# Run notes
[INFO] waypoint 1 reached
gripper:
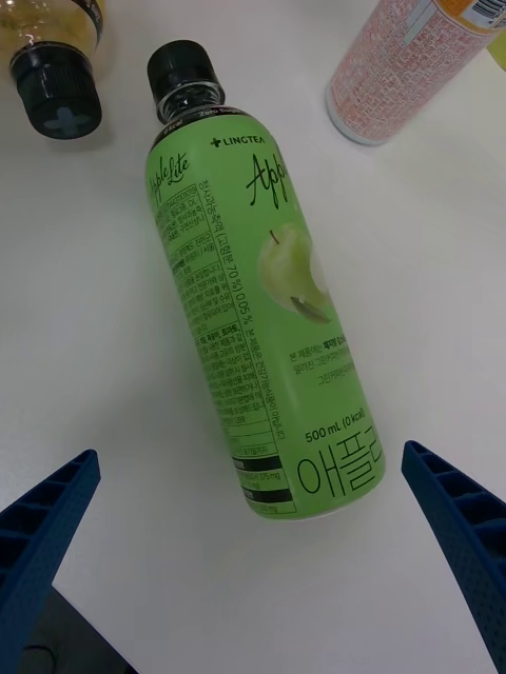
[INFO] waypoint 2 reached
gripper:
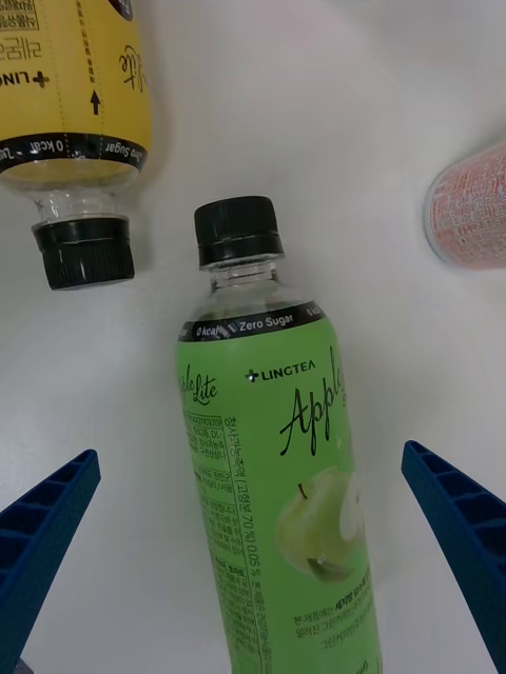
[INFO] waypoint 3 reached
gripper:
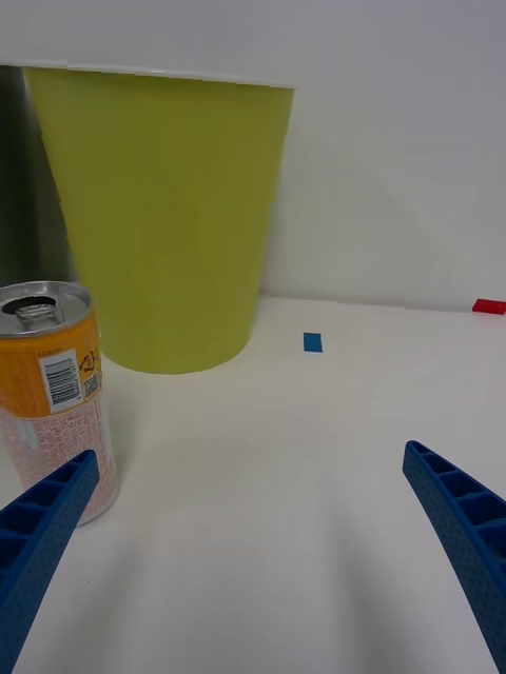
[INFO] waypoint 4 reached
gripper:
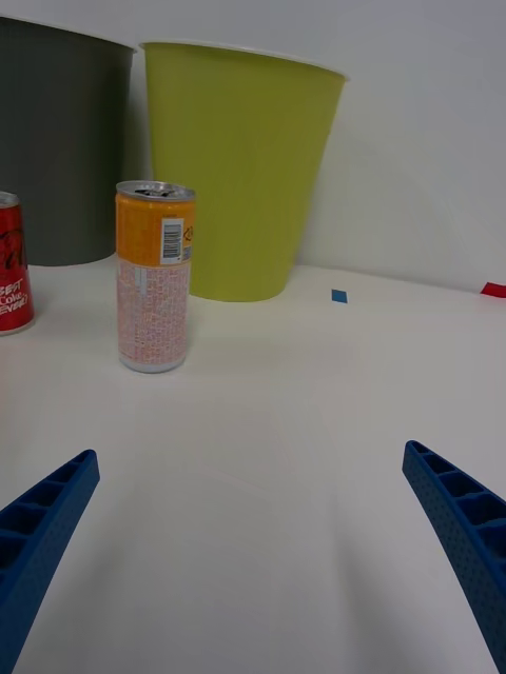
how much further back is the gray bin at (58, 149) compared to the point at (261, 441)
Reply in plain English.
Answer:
The gap is 13.9 centimetres.
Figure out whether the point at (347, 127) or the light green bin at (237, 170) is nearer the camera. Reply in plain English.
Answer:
The light green bin at (237, 170) is closer to the camera.
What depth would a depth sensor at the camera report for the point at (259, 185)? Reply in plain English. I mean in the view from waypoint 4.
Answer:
Looks like 39.1 centimetres.
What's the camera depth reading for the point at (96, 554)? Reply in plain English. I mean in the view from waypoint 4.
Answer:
The point at (96, 554) sits about 19.0 centimetres away.
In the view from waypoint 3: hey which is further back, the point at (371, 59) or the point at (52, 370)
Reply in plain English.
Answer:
My answer is the point at (371, 59).
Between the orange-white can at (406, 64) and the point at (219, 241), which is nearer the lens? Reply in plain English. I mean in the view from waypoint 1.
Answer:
It's the point at (219, 241).
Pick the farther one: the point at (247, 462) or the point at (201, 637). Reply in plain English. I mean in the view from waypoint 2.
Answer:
It's the point at (201, 637).
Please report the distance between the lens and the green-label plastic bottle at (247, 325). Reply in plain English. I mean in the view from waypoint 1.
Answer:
Approximately 15.6 centimetres.
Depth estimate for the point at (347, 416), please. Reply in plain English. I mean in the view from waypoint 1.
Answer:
It's 15.9 centimetres away.
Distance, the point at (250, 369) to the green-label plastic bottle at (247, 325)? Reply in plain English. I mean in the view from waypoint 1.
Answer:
Best guess: 1.6 centimetres.
